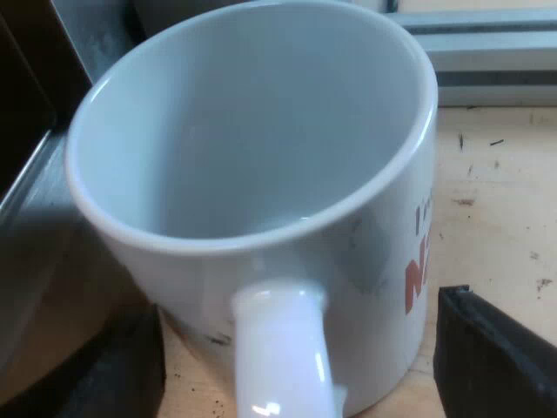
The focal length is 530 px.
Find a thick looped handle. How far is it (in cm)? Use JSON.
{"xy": [278, 347], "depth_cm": 9.3}
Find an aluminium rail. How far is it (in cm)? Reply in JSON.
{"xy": [487, 52], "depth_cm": 21.9}
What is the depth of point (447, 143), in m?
0.226
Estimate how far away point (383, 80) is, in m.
0.133
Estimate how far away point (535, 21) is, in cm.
22.5
